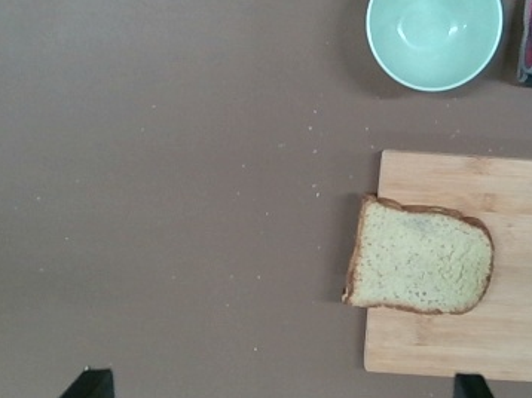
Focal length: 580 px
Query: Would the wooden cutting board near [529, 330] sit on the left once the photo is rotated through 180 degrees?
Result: Yes
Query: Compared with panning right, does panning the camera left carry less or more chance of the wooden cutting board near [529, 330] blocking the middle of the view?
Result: Less
